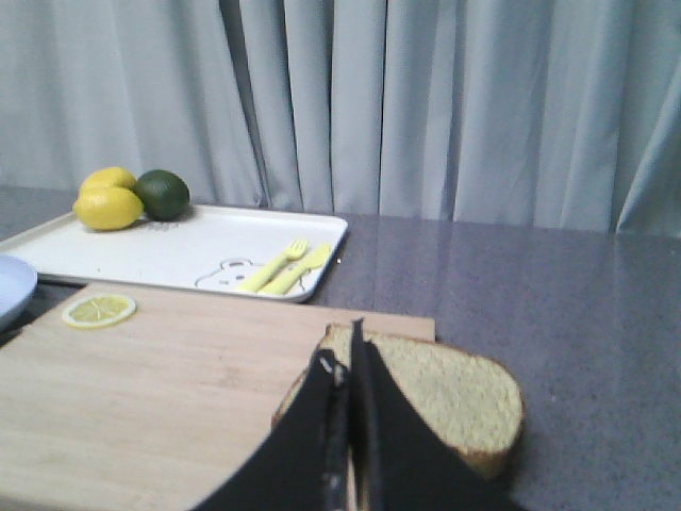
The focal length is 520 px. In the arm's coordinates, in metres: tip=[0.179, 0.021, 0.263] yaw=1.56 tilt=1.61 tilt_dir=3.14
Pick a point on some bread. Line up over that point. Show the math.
Bread: pixel (464, 394)
Going straight down, the gripper lands: below the picture
Error right in the picture ≈ 0.073 m
Error up in the picture ≈ 0.186 m
Picture right, in the arm's axes = (cos(yaw), sin(yaw)) = (cos(1.56), sin(1.56)) = (0.011, 1.000)
Picture up, in the arm's axes = (-sin(yaw), cos(yaw)) = (-1.000, 0.011)
Move = error right × picture right + error up × picture up = 0.073 × (0.011, 1.000) + 0.186 × (-1.000, 0.011) = (-0.185, 0.075) m
Goal = tip + move = (0.179, 0.021) + (-0.185, 0.075) = (-0.006, 0.096) m
Distance to move = √((-0.185)² + 0.075²) = 0.200 m
Lined up to begin with (within 0.02 m)? 0.200 ≥ 0.02, so no
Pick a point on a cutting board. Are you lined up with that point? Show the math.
Cutting board: pixel (131, 415)
Going straight down, the gripper lands: below the picture
Error right in the picture ≈ -0.137 m
Error up in the picture ≈ 0.178 m
Picture right, in the arm's axes = (cos(yaw), sin(yaw)) = (cos(1.56), sin(1.56)) = (0.011, 1.000)
Picture up, in the arm's axes = (-sin(yaw), cos(yaw)) = (-1.000, 0.011)
Move = error right × picture right + error up × picture up = -0.137 × (0.011, 1.000) + 0.178 × (-1.000, 0.011) = (-0.180, -0.135) m
Goal = tip + move = (0.179, 0.021) + (-0.180, -0.135) = (-0.001, -0.114) m
Distance to move = √((-0.180)² + (-0.135)²) = 0.225 m
Lined up (within 0.02 m)? 0.225 ≥ 0.02, so no
